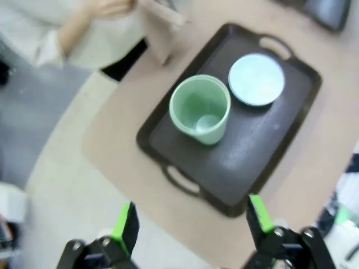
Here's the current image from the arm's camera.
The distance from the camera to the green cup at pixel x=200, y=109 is 40.5 cm.
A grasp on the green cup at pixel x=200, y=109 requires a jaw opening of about 9.2 cm.
